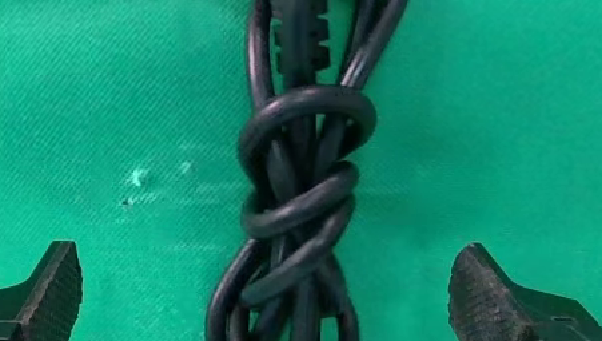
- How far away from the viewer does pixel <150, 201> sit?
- Around 18.9 centimeters.
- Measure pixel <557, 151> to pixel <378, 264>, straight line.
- Around 6.4 centimeters.
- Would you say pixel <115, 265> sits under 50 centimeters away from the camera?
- Yes.
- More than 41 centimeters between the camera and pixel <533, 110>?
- No.
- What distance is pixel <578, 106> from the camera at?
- Around 18.8 centimeters.
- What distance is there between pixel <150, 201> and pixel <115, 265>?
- Around 2.6 centimeters.
